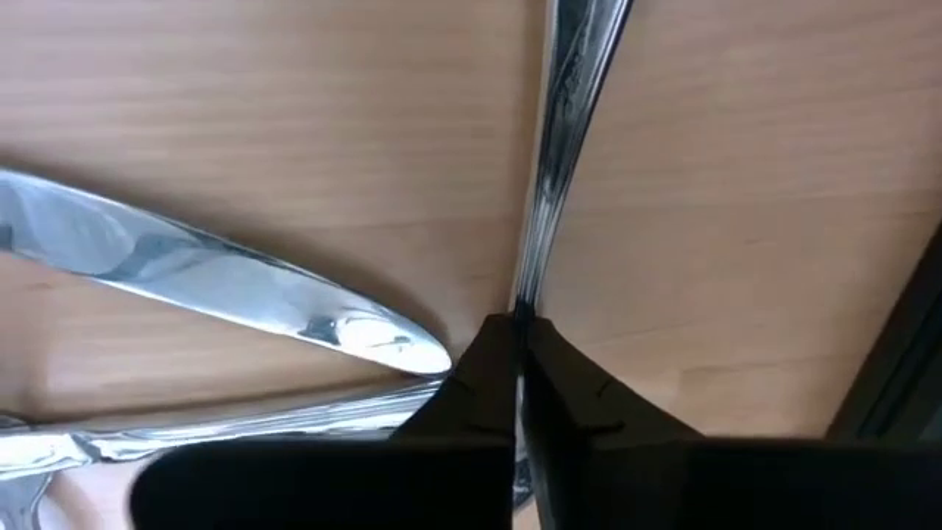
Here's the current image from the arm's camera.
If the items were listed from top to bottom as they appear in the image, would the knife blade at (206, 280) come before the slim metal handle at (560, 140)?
no
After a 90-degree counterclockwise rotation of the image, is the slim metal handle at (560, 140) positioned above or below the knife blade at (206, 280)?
above
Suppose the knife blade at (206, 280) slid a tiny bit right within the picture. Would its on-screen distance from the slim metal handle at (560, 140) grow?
no
